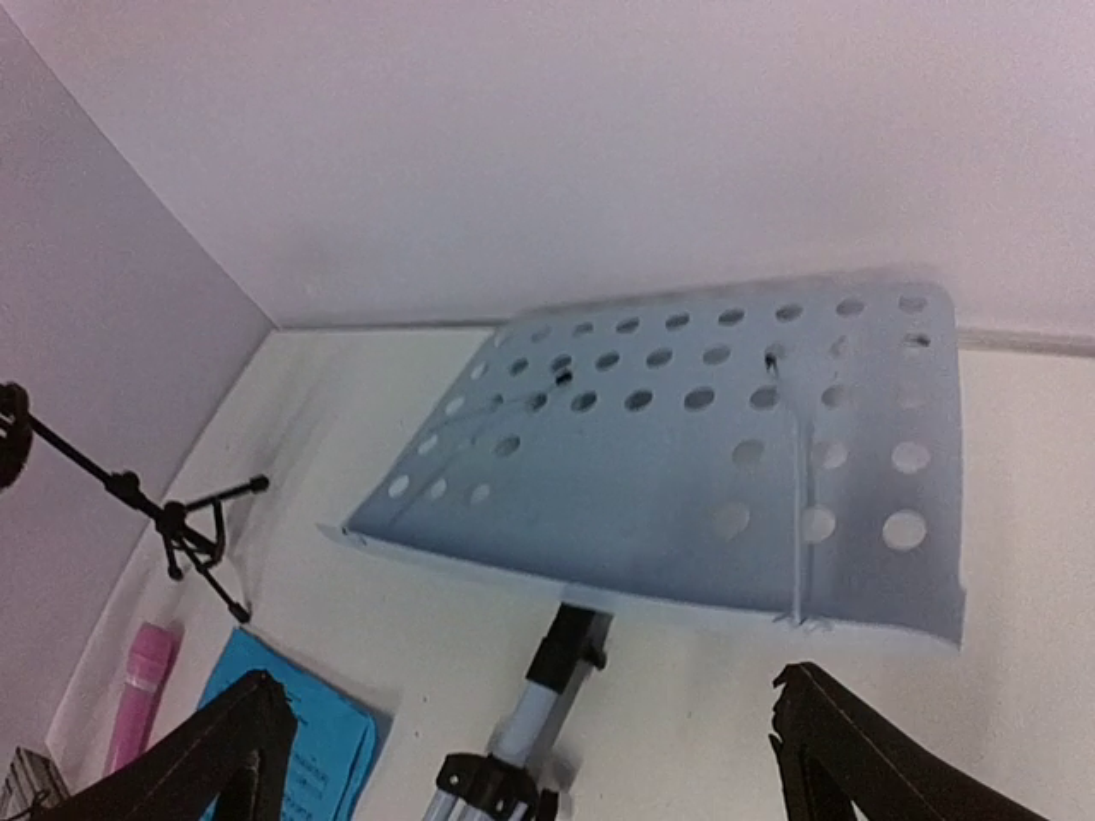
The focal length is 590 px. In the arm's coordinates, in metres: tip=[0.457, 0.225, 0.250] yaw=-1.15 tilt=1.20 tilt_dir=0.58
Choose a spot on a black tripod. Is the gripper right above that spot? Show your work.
Black tripod: pixel (21, 426)
Spot straight below the gripper: (719, 779)
Error right in the picture ≈ -0.375 m
Error up in the picture ≈ 0.172 m
Picture right, in the arm's axes = (cos(yaw), sin(yaw)) = (cos(-1.15), sin(-1.15)) = (0.408, -0.913)
Picture up, in the arm's axes = (-sin(yaw), cos(yaw)) = (0.913, 0.408)
Move = error right * picture right + error up * picture up = -0.375 * (0.408, -0.913) + 0.172 * (0.913, 0.408) = (0.004, 0.413) m
Goal = tip + move = (0.457, 0.225) + (0.004, 0.413) = (0.461, 0.638) m
Distance to move = sqrt(0.004^2 + 0.413^2) = 0.413 m
Lined up (within 0.02 m)? 0.413 >= 0.02, so no
